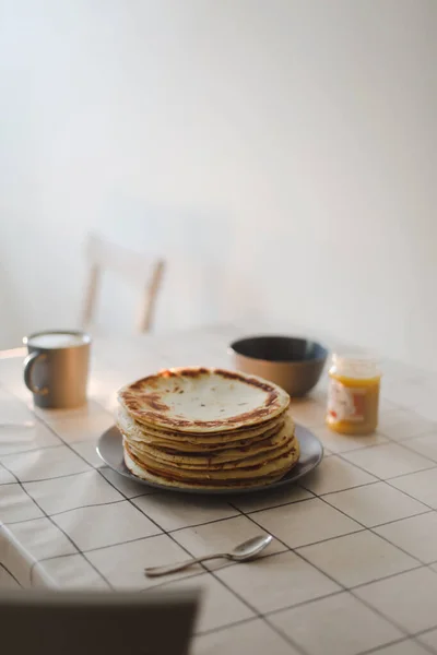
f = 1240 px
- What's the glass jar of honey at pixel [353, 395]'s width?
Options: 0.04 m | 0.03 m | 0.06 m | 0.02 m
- 0.06 m
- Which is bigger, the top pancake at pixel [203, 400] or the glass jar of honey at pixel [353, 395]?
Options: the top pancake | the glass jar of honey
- the top pancake
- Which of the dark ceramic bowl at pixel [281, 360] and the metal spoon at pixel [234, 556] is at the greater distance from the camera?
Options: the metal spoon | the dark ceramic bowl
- the dark ceramic bowl
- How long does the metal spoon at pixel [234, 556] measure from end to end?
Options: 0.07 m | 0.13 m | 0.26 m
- 0.13 m
